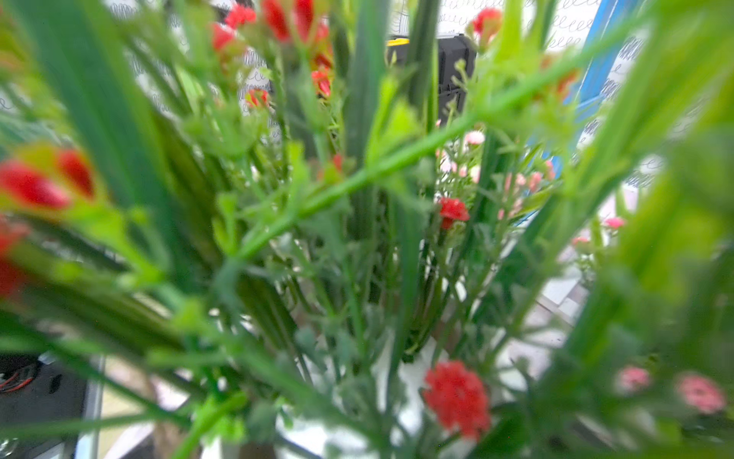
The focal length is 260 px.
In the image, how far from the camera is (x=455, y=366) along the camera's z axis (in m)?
0.089

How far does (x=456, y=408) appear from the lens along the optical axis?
0.263ft

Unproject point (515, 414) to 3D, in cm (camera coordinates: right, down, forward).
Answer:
(4.6, 5.3, 7.7)

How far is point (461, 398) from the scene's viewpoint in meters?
0.081

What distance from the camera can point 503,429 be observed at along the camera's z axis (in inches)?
2.42

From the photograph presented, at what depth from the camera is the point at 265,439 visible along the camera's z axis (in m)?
0.081

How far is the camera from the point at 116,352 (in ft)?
0.233

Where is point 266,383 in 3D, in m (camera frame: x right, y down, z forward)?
(-0.029, 0.044, 0.078)

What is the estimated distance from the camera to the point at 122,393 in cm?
8.8

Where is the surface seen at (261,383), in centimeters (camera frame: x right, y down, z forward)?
(-3.3, 4.8, 8.3)

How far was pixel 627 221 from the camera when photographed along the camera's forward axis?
2.42 inches

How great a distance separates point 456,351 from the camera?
0.118 m
